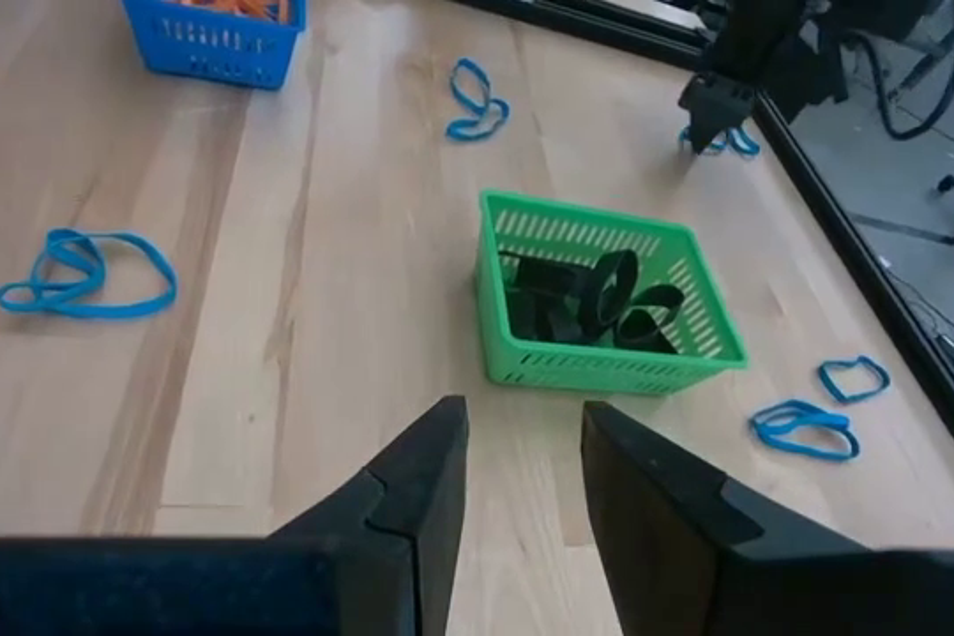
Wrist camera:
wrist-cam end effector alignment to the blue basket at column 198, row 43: Left by 19.5 centimetres, then up by 9.6 centimetres
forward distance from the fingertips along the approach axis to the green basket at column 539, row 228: 26.5 centimetres
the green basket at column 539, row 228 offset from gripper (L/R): Right by 2.9 centimetres
